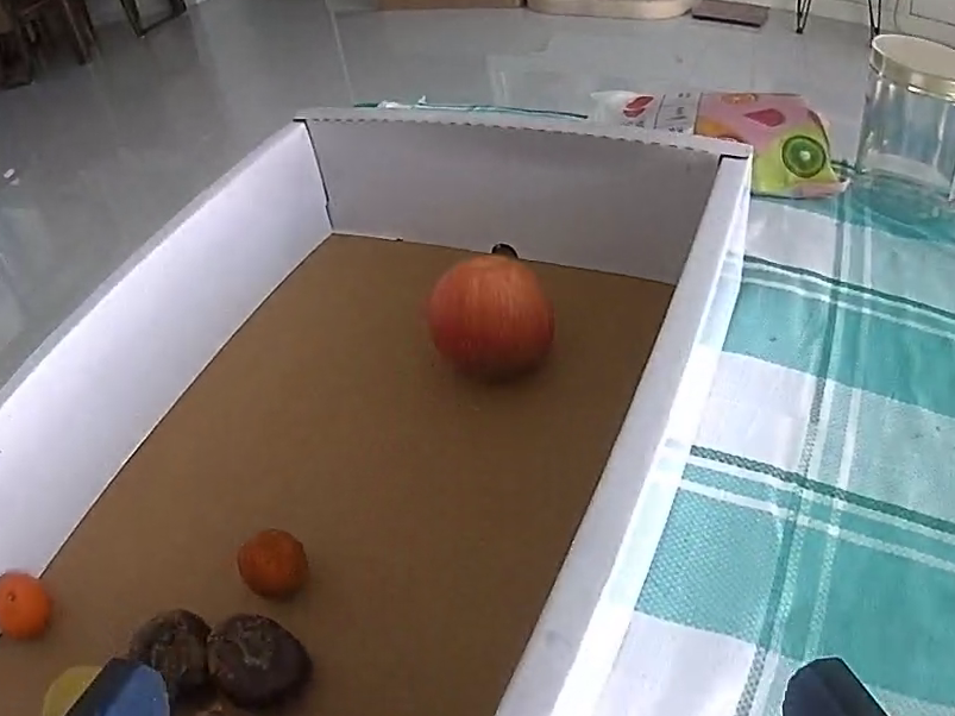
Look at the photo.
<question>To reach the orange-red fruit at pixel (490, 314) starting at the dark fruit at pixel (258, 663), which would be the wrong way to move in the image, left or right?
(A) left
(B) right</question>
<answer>A</answer>
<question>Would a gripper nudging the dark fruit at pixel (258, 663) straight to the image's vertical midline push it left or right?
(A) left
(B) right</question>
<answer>B</answer>
